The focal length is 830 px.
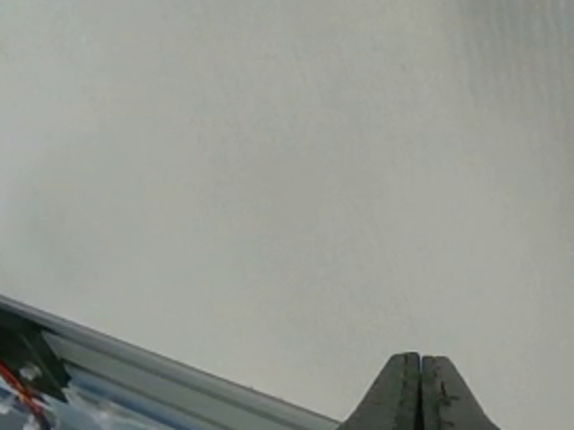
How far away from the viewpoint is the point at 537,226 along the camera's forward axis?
23.2 centimetres

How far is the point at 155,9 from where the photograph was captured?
27.2cm

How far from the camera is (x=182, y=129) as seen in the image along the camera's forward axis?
1.015 ft

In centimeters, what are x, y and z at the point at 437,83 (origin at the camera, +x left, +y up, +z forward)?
(-4.1, 3.6, 22.0)

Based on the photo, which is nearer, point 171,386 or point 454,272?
point 454,272

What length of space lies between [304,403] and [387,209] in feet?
0.549

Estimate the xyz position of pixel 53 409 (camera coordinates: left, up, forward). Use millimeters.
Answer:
(165, -140, 606)

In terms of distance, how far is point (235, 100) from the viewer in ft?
0.912

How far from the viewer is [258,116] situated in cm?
27.7

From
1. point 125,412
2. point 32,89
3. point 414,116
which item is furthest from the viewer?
point 125,412

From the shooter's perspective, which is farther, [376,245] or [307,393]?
[307,393]

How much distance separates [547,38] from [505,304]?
0.103 meters

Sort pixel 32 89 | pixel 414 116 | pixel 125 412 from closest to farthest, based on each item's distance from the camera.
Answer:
pixel 414 116, pixel 32 89, pixel 125 412

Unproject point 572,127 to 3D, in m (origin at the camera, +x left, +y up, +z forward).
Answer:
(-0.073, 0.023, 0.202)

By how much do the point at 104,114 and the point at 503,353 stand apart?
0.179m

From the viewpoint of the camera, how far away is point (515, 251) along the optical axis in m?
0.245

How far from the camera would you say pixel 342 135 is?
10.15 inches

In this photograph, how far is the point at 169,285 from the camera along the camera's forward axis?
404 mm

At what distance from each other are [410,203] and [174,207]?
126 millimetres

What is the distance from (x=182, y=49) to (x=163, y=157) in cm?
6.3

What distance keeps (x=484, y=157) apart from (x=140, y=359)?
0.302 m

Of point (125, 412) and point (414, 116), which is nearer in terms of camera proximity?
point (414, 116)

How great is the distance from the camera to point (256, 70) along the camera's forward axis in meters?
0.262
